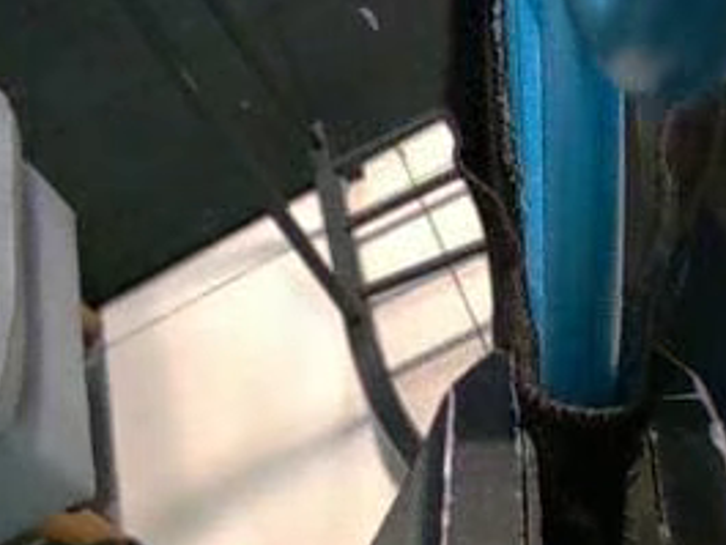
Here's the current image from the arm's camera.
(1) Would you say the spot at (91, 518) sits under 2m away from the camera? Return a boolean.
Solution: true
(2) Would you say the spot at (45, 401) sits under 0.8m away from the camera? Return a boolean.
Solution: false
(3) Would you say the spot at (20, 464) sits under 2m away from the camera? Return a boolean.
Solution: true
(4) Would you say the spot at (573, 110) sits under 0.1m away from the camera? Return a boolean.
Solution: true
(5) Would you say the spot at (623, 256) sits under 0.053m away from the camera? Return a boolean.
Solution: false
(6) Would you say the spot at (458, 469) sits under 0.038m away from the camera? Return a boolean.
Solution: false
